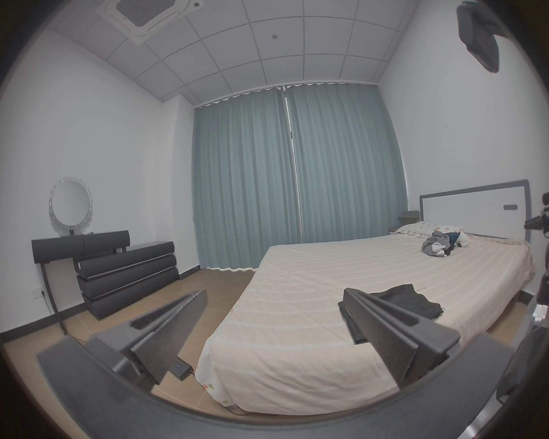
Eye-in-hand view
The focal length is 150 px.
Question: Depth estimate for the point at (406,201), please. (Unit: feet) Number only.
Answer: 5.8

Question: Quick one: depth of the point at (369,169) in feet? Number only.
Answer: 6.0

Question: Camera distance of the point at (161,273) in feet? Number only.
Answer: 4.9

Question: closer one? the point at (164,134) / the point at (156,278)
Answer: point at (156,278)

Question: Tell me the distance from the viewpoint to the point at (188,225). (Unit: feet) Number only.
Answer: 6.8

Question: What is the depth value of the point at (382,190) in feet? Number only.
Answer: 6.0

